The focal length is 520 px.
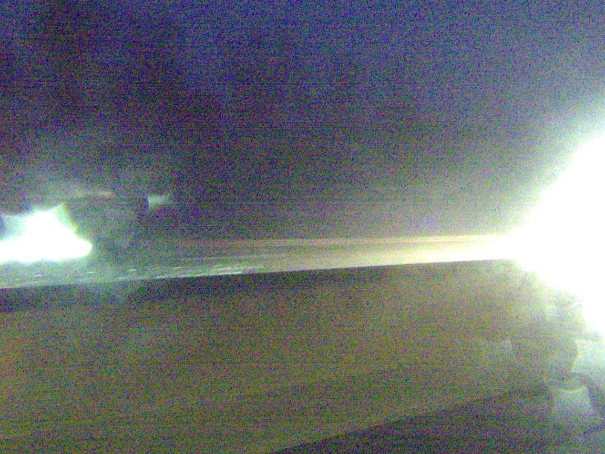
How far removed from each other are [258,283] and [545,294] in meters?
2.83

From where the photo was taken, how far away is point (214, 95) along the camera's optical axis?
4956cm

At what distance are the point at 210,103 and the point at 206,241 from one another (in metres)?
40.2

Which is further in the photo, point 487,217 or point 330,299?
point 487,217

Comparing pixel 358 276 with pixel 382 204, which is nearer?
pixel 358 276

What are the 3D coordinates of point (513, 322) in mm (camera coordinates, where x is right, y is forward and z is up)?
(1916, 4814, -831)

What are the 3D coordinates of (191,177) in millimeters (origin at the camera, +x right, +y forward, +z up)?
(-10662, 49114, 4618)

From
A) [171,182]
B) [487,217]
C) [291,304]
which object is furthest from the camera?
[171,182]

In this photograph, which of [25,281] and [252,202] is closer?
[25,281]

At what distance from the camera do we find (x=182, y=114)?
47.4 metres

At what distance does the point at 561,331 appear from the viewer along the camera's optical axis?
5.13m

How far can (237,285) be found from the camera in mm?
4024

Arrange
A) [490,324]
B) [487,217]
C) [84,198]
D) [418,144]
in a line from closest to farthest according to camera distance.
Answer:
[490,324] → [487,217] → [84,198] → [418,144]

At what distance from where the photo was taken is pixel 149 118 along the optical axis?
47463 millimetres

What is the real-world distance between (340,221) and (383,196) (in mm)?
14176

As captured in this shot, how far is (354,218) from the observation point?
201 ft

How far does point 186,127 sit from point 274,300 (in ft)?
152

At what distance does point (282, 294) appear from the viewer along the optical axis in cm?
354

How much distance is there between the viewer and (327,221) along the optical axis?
2310 inches

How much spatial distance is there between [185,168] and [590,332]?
4614cm

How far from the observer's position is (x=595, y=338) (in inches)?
206

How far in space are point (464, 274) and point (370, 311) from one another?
1.07 m

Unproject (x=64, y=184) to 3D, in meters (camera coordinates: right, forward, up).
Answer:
(-19.90, 42.59, 3.38)
